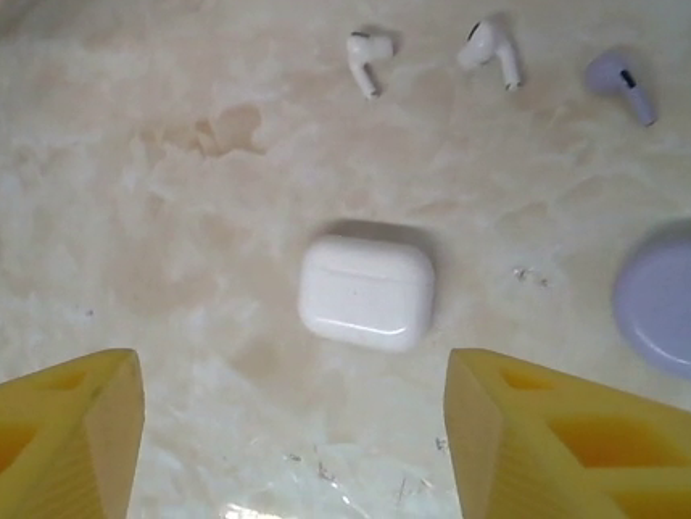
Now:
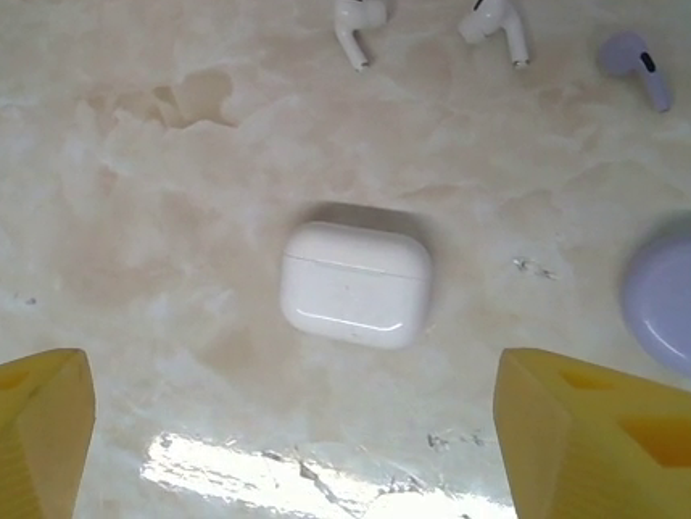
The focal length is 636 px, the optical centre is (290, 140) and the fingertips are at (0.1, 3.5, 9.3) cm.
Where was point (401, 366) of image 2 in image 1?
[410, 371]
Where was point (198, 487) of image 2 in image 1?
[228, 486]
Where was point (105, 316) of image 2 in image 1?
[150, 326]
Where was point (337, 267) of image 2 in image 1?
[348, 275]
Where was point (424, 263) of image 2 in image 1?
[426, 271]
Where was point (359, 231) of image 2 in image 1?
[369, 242]
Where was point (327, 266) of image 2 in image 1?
[339, 274]
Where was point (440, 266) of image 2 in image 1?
[444, 276]
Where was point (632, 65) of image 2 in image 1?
[614, 83]
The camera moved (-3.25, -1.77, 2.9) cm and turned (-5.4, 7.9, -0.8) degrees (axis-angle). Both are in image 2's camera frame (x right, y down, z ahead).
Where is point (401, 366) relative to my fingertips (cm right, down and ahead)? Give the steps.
Match in image 1: (410, 371)
Lens distortion: small
With the camera's turn undone = (410, 371) rotated by (5.4, -7.9, 0.8) degrees = (316, 303)
Shift in x = 316 − 401 = -85 px
Pixels from centre = 316 − 290 = 26 px
Depth = (focal length × move right − pixels from centre × move ahead) / shift = (636 × (-3.25) − 26 × 2.9) / (-85) = (-2067 − 75.4) / (-85) = -2142.4 / (-85) = 25.2 cm
Right of the camera = (x − centre x) × depth / focal length = (401 − 290) × 25.2 / 636 = 4.4 cm
Down from the camera = (y − centre y) × depth / focal length = (366 − 140) × 25.2 / 636 = 9.0 cm
From the fingertips = (right, down, depth) − fingertips = (4.4, 9.0, 25.2) − (0.1, 3.5, 9.3) = (4.3, 5.5, 15.9) cm
Is that point where the fingertips would close? no
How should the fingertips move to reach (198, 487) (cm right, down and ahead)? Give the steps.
Match in image 1: (228, 486)
Lens distortion: small
With the camera's turn undone = (228, 486) rotated by (5.4, -7.9, 0.8) degrees = (138, 417)
Shift in y = 417 − 487 = -70 px
Pixels from centre = 417 − 140 = 277 px
Depth = (focal length × move down − pixels from centre × move ahead) / shift = (636 × (-1.77) − 277 × 2.9) / (-70) = (-1125.72 − 803.3) / (-70) = -1929.02 / (-70) = 27.6 cm
Right of the camera = (x − centre x) × depth / focal length = (198 − 290) × 27.6 / 636 = -4.0 cm
Down from the camera = (y − centre y) × depth / focal length = (487 − 140) × 27.6 / 636 = 15.1 cm
From the fingertips = (right, down, depth) − fingertips = (-4.0, 15.1, 27.6) − (0.1, 3.5, 9.3) = (-4.1, 11.6, 18.3) cm
Is that point where the fingertips would close? no
